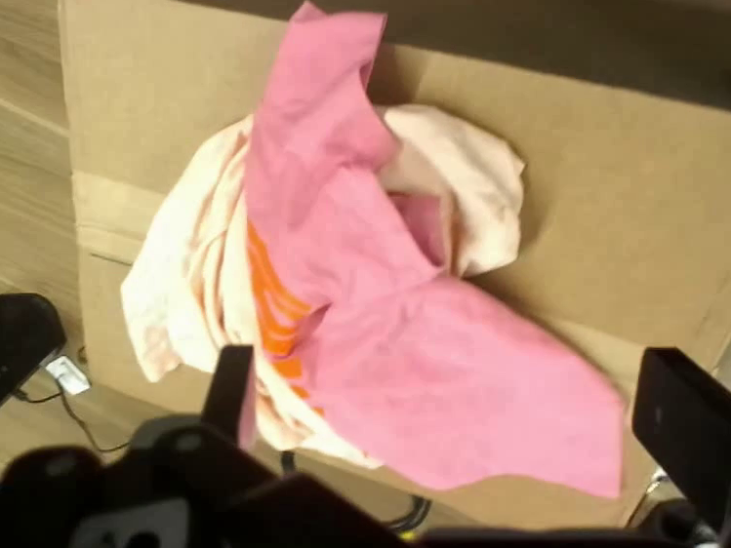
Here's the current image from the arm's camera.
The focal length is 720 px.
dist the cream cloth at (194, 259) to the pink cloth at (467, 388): 20 cm.
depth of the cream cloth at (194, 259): 49 cm.
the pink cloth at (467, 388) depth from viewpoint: 48 cm.
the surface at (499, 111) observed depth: 42 cm.
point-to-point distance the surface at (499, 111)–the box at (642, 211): 10 cm.
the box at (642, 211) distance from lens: 42 cm.
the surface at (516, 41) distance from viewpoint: 45 cm.
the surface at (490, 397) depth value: 49 cm.
